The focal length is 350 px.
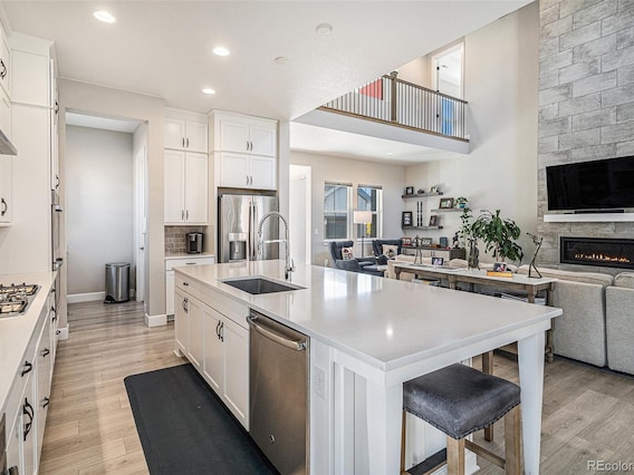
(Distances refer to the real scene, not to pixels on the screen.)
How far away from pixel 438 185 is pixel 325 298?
7674mm

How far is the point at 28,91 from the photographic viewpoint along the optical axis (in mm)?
2773

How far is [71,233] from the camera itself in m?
5.46

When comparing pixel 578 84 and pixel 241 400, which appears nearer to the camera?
pixel 241 400

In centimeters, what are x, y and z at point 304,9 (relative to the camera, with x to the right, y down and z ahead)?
(-10, -169, 258)

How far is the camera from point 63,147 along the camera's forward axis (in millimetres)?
3631

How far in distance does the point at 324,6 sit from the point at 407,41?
2.99ft

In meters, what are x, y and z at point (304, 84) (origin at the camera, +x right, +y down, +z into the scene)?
(-0.15, -1.74, 3.95)

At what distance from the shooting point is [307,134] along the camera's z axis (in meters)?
6.12

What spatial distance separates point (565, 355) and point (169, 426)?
3.58 m

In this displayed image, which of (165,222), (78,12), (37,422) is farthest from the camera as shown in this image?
(165,222)

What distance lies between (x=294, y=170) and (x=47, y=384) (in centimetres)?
655

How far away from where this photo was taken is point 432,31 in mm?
2919

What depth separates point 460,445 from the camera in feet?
4.28

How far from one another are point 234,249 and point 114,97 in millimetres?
2364

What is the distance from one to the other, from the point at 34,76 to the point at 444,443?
3997 millimetres

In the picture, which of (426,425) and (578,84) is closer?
(426,425)

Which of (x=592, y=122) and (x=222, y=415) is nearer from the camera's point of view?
(x=222, y=415)

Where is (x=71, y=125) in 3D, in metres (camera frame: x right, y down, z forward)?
(-3.91, -1.79, 5.38)

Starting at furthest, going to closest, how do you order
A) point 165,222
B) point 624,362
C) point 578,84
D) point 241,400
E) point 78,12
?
point 578,84, point 165,222, point 624,362, point 78,12, point 241,400

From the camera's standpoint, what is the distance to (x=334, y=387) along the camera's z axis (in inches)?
55.0

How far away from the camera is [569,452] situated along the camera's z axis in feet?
6.74

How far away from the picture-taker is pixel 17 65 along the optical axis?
2.74 meters
